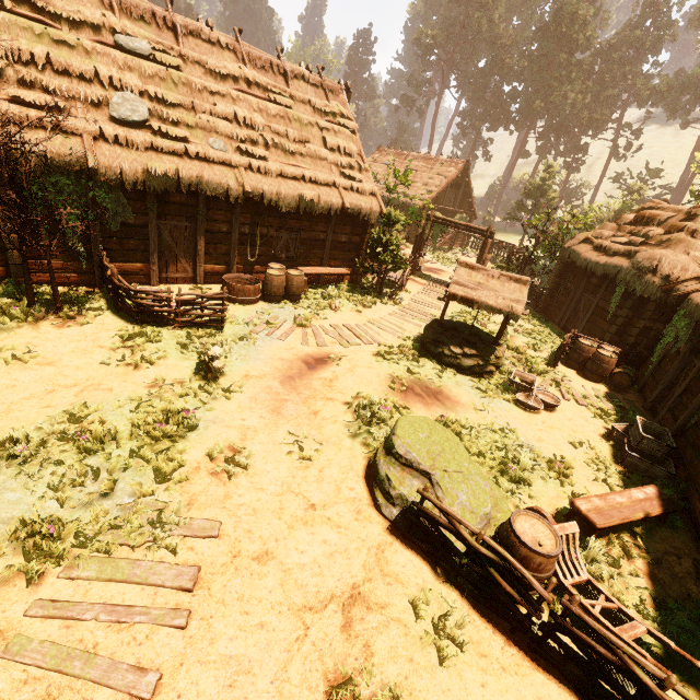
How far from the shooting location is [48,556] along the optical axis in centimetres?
399

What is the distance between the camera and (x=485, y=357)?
10.1 metres

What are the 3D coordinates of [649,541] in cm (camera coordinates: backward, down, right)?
(-606, 332, 518)

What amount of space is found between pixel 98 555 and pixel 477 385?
29.1 ft

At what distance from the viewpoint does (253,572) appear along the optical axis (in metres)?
4.52

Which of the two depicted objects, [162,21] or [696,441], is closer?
[696,441]

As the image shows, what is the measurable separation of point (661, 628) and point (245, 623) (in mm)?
5563

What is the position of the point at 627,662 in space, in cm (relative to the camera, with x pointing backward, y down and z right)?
(-352, 314, 279)

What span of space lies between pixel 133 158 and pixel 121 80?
237cm

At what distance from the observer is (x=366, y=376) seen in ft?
29.2

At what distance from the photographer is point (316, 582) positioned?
4.58 metres

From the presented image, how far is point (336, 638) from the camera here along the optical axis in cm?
404

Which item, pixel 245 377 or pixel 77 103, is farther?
pixel 77 103

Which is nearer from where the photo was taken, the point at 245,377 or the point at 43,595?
the point at 43,595

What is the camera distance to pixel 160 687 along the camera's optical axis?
11.0ft

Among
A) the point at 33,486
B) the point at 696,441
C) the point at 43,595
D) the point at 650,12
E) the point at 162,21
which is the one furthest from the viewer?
the point at 650,12

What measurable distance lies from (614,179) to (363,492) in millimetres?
63399

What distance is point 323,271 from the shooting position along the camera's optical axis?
1413 centimetres

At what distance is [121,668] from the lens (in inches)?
132

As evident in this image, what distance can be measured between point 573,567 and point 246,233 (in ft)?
40.9

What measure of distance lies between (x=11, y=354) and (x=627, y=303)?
62.3ft

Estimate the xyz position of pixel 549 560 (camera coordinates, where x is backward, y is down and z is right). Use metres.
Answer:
(-4.23, 2.54, 2.41)

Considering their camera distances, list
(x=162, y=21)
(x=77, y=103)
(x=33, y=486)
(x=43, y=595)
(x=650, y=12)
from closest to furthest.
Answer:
(x=43, y=595)
(x=33, y=486)
(x=77, y=103)
(x=162, y=21)
(x=650, y=12)
